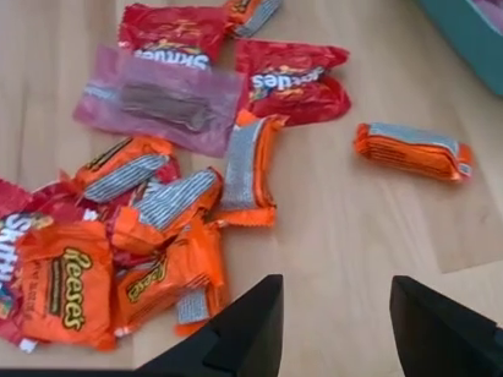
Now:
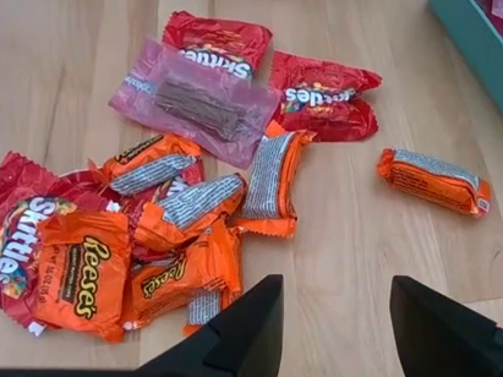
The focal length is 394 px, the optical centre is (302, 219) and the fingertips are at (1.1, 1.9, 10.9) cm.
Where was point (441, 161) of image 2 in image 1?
[417, 129]
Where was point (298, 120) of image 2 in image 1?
[268, 106]
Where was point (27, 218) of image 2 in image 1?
[4, 237]
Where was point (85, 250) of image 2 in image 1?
[66, 262]
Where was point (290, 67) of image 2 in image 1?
[254, 54]
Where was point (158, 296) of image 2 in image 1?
[144, 300]
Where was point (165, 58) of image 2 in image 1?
[122, 63]
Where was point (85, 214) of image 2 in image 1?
[61, 226]
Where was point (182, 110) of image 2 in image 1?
[148, 110]
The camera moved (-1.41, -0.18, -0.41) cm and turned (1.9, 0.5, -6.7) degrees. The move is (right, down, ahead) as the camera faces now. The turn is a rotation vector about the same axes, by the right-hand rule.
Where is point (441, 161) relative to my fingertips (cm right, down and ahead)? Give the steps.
Match in image 1: (417, 129)
Lens distortion: small
Without the rotation = (417, 129) rotated by (-1.9, -0.5, 6.7) degrees = (421, 156)
Disparity in x = 421 − 441 = -20 px
Pixels from centre = 421 − 302 = 119 px
Depth = (focal length × move right − pixels from centre × move ahead) ÷ disparity = (394 × (-1.41) − 119 × (-0.41)) ÷ (-20) = (-555.54 − (-48.79)) ÷ (-20) = -506.75 ÷ (-20) = 25.3 cm
Right of the camera = (x − centre x) × depth ÷ focal length = (441 − 302) × 25.3 ÷ 394 = 8.9 cm
Down from the camera = (y − centre y) × depth ÷ focal length = (161 − 219) × 25.3 ÷ 394 = -3.7 cm
Offset = (right, down, depth) − fingertips = (8.9, -3.7, 25.3) − (1.1, 1.9, 10.9) = (7.8, -5.6, 14.4) cm
Between the fingers? no
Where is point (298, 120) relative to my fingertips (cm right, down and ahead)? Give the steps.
Match in image 1: (268, 106)
Lens distortion: small
Without the rotation = (268, 106) rotated by (-1.9, -0.5, 6.7) degrees = (277, 117)
Disparity in x = 277 − 298 = -21 px
Pixels from centre = 277 − 302 = -25 px
Depth = (focal length × move right − pixels from centre × move ahead) ÷ disparity = (394 × (-1.41) − (-25) × (-0.41)) ÷ (-21) = (-555.54 − 10.25) ÷ (-21) = -565.79 ÷ (-21) = 26.9 cm
Right of the camera = (x − centre x) × depth ÷ focal length = (298 − 302) × 26.9 ÷ 394 = -0.3 cm
Down from the camera = (y − centre y) × depth ÷ focal length = (120 − 219) × 26.9 ÷ 394 = -6.8 cm
Offset = (right, down, depth) − fingertips = (-0.3, -6.8, 26.9) − (1.1, 1.9, 10.9) = (-1.4, -8.7, 16.0) cm
Between the fingers? no
